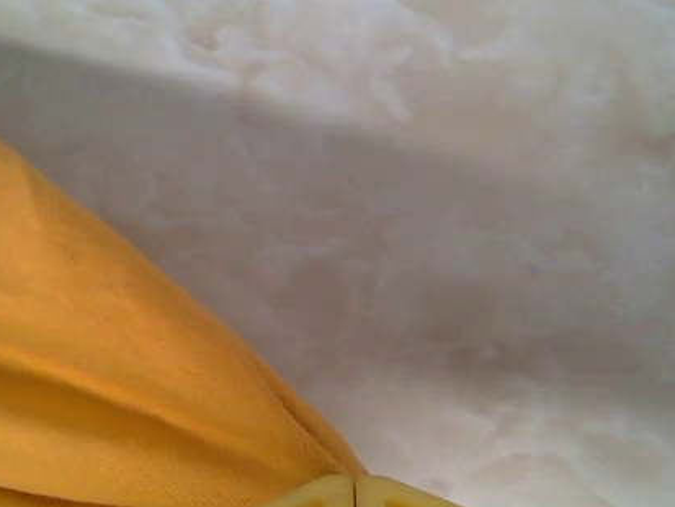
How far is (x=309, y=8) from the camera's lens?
0.722 ft

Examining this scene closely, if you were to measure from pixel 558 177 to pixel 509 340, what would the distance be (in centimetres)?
5.4

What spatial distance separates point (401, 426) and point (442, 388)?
1.7 cm

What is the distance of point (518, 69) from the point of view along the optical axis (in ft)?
0.682

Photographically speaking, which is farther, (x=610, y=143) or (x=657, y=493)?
(x=610, y=143)

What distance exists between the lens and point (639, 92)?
0.202 m

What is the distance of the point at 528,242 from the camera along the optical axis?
19.7 centimetres

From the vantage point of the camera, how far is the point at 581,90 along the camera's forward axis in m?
0.204

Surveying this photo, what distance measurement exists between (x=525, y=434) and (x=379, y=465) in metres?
0.044

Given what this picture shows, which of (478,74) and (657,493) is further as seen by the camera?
(478,74)

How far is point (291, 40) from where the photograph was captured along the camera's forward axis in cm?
21.9

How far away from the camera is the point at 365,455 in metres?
0.190

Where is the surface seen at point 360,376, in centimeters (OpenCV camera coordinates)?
(0.7, 3.7, 19.4)

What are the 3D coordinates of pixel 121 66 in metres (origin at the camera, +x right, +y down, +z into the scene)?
(-0.074, -0.064, 0.223)

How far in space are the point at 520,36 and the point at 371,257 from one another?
88 mm

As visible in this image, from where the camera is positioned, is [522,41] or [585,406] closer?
[585,406]

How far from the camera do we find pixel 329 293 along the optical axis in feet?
0.657

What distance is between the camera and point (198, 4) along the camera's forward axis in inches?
8.85

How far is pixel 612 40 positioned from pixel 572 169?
0.046 metres

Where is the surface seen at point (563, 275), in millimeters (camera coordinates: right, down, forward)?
(69, 7, 194)

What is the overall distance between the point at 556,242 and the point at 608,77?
57mm
